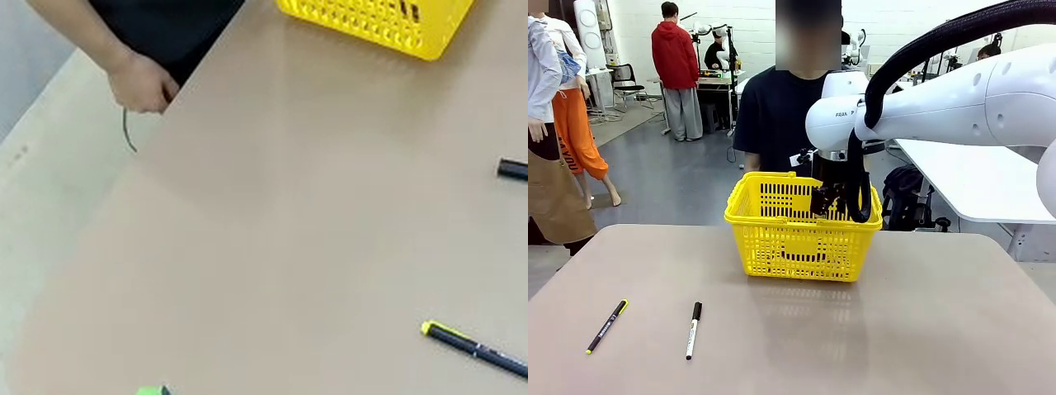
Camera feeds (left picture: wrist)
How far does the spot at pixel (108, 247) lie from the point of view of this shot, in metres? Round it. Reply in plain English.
In camera coordinates, the spot at pixel (108, 247) has a depth of 0.65 m.

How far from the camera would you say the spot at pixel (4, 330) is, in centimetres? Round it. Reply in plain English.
The camera is separated from the spot at pixel (4, 330) by 163 cm.

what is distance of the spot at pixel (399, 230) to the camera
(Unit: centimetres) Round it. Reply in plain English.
From where the picture was taken, the spot at pixel (399, 230) is about 60 cm away.

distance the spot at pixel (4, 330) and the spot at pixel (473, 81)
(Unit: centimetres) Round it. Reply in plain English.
The straight-line distance between the spot at pixel (4, 330) and the spot at pixel (473, 81) is 137 cm.

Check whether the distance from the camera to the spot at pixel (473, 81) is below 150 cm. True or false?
True

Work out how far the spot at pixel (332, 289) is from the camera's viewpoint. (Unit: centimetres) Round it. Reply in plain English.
The distance from the camera to the spot at pixel (332, 289) is 58 cm.

